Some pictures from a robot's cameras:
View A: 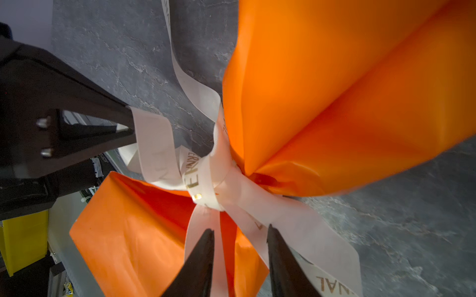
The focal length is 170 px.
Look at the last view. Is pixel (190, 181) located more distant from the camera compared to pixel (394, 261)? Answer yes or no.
no
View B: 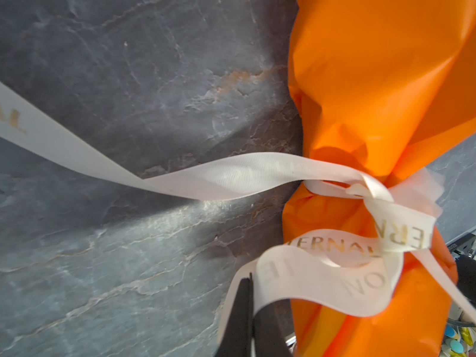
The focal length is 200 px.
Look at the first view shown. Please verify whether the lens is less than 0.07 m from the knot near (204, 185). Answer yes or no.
no
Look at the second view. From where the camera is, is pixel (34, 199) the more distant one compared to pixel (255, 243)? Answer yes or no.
no
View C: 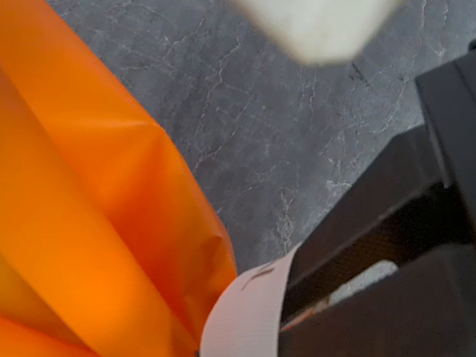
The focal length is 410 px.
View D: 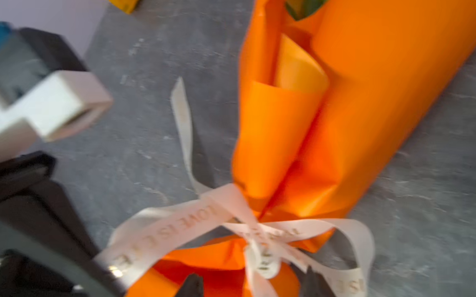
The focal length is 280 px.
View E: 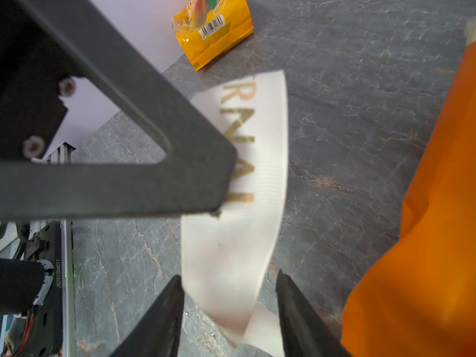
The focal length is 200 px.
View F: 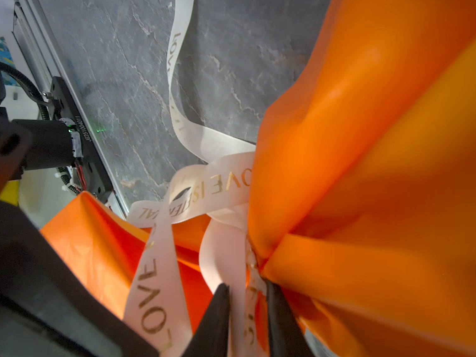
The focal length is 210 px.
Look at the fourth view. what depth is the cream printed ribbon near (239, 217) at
approx. 0.214 m
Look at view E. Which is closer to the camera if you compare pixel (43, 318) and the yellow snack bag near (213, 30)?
pixel (43, 318)
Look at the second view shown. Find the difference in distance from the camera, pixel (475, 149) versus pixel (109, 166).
approx. 0.170 m
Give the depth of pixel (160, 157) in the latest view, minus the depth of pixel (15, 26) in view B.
0.142 m
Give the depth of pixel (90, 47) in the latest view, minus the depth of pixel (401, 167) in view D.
0.045 m
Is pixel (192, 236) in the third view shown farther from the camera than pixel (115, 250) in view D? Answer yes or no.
no
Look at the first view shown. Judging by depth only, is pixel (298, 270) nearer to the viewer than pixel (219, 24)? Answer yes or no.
yes
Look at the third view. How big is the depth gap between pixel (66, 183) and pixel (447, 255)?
approx. 0.039 m
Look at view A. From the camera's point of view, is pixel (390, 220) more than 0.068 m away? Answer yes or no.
yes
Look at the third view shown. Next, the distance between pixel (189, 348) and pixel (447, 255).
approx. 0.085 m
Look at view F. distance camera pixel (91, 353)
approx. 0.075 m
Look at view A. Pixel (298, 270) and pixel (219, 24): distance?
approx. 0.192 m
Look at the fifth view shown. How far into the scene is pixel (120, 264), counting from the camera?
approx. 0.266 m
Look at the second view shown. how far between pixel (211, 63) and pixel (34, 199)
approx. 0.105 m
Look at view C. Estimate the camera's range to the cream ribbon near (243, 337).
approx. 0.093 m
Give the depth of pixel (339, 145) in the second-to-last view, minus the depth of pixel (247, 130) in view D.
0.033 m
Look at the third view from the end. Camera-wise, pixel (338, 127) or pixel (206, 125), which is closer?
pixel (338, 127)
